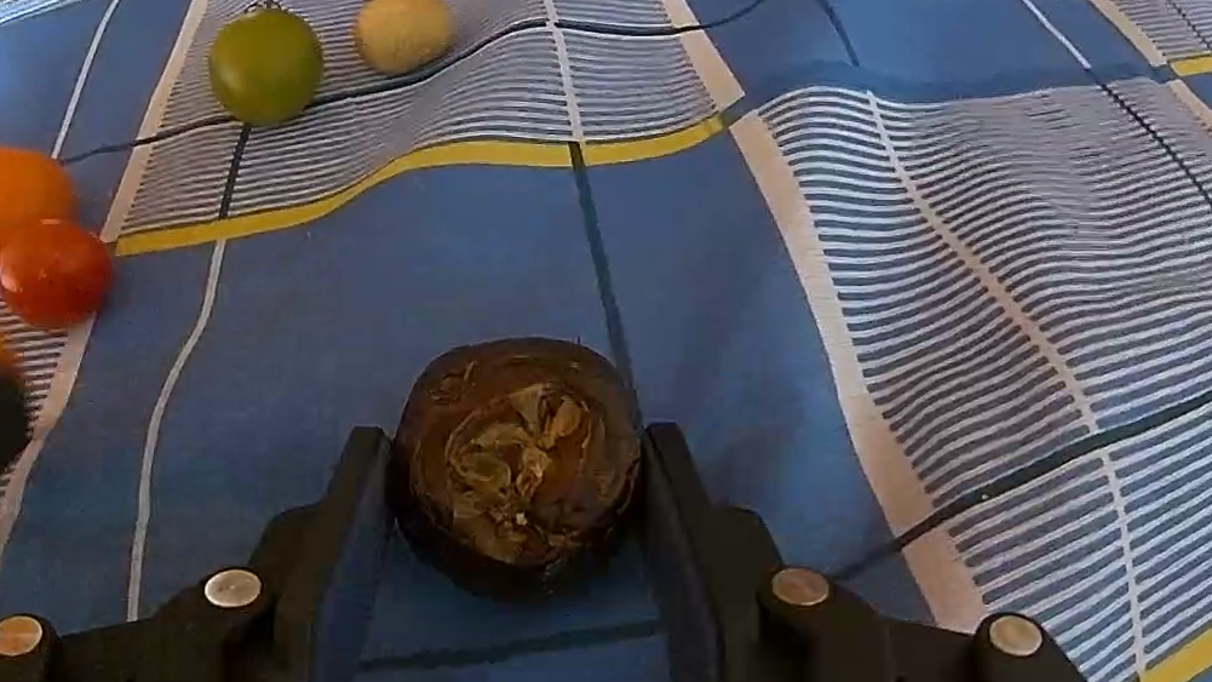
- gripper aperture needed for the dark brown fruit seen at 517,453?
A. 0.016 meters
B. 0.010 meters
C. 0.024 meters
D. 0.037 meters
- D
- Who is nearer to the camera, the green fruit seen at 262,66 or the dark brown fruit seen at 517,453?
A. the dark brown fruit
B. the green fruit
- A
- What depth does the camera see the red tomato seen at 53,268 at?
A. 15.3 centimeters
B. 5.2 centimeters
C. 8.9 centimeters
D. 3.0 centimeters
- A
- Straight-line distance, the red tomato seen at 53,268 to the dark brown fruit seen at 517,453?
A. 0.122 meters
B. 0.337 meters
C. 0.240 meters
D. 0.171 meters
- A
